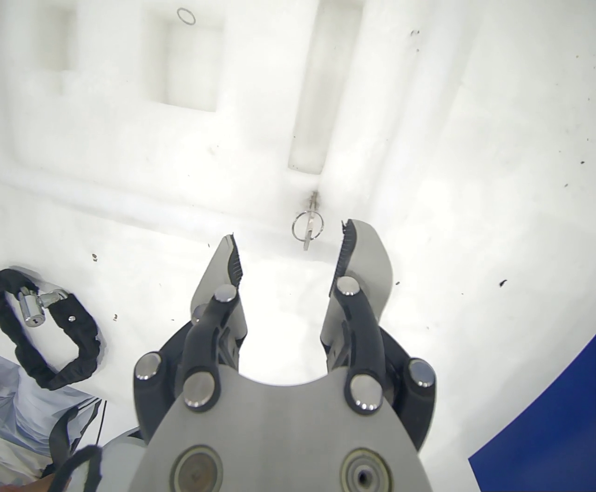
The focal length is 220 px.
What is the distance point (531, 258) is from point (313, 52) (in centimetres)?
24.0

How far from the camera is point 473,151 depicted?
15.3 cm

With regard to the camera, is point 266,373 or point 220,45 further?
point 266,373

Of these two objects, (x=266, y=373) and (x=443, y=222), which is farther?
(x=266, y=373)

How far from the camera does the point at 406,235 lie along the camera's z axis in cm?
18.2

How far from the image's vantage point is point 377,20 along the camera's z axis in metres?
0.122

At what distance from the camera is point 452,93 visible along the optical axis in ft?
0.452

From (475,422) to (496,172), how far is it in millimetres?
329

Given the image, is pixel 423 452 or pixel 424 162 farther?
pixel 423 452

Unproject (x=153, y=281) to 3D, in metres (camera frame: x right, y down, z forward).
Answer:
(-0.148, 0.052, 0.232)

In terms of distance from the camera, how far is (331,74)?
0.135 metres

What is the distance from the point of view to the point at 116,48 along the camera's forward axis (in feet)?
0.444

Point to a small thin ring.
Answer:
(186,15)

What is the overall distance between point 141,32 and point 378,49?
5.83 inches

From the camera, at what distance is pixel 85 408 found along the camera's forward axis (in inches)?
22.07

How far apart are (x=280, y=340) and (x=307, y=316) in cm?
4.8

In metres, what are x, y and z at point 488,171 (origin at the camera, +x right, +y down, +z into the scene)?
(0.147, -0.045, 0.157)

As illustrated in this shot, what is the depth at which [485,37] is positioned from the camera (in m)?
0.124

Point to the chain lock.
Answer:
(70, 345)

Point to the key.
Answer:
[307,230]
